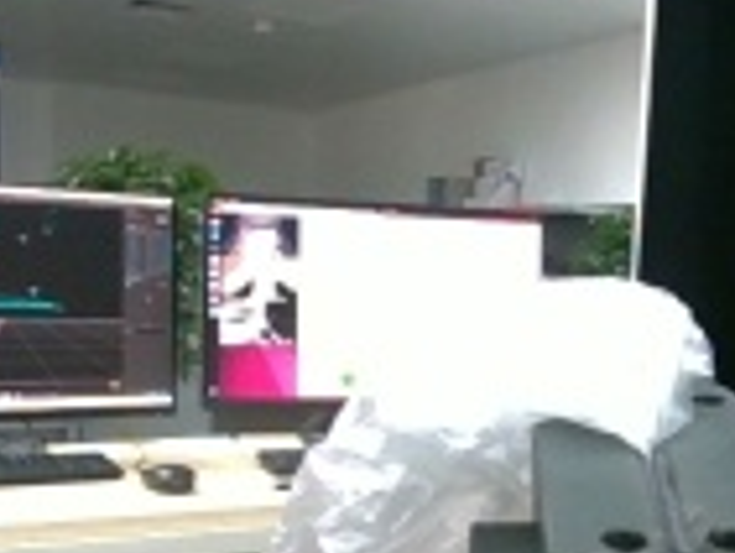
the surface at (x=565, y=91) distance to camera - 583.8 centimeters
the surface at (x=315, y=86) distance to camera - 686.1 centimeters
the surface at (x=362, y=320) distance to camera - 198.4 centimeters
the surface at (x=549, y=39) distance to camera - 589.0 centimeters
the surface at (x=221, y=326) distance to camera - 193.7 centimeters
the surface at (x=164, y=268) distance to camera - 192.6 centimeters
